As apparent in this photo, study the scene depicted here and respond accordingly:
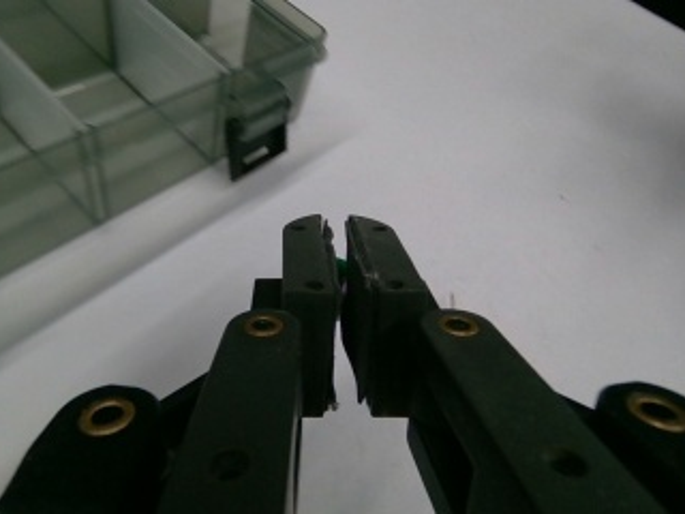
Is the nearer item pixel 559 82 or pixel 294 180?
pixel 294 180

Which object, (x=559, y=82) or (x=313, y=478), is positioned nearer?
(x=313, y=478)

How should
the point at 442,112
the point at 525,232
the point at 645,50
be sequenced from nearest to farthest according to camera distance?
the point at 525,232 < the point at 442,112 < the point at 645,50

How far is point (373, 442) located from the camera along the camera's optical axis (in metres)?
0.14

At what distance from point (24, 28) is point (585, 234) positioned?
23.7 centimetres

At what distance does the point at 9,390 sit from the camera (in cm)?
11.2

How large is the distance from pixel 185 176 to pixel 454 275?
0.11m

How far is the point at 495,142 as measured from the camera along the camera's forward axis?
23.7 cm

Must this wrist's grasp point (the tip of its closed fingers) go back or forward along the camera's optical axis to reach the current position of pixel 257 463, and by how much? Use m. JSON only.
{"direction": "back", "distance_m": 0.063}

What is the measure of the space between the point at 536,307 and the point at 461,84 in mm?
134

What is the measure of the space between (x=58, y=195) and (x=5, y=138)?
0.183ft

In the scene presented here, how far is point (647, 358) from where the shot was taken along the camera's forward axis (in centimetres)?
18.9

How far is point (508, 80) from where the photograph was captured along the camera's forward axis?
0.901 feet

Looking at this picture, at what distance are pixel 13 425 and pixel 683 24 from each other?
56.3cm

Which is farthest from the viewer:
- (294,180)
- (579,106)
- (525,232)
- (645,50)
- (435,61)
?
(645,50)

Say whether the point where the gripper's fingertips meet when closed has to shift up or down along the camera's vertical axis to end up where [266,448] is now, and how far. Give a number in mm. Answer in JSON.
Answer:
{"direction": "down", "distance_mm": 19}

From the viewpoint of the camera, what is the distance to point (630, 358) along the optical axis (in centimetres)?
18.6

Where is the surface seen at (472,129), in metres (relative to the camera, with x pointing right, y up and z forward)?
(0.064, 0.064, 0.237)

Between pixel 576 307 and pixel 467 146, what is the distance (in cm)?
8.8

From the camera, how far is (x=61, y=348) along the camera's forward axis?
121mm

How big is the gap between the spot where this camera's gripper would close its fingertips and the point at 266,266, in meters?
0.05

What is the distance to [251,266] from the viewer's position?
0.15 meters

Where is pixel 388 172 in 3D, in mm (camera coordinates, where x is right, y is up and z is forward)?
(19, 36, 202)

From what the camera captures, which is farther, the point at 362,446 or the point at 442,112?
the point at 442,112

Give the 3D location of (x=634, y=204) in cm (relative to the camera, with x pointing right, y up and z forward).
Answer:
(14.6, 2.6, 24.4)

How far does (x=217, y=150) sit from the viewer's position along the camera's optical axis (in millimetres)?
168

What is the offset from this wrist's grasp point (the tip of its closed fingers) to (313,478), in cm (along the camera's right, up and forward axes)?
(-0.9, -5.8, 1.3)
